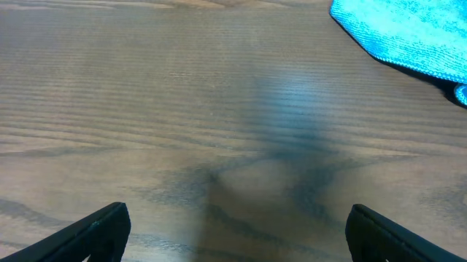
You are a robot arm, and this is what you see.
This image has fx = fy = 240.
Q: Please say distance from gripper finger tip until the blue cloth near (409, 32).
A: 267 millimeters.
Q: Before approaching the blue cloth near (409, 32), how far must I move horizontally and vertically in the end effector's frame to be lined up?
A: 179 millimeters to the right, 58 millimeters up.
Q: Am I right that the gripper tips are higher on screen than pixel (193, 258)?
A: Yes.
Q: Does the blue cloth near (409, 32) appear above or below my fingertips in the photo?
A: Above.
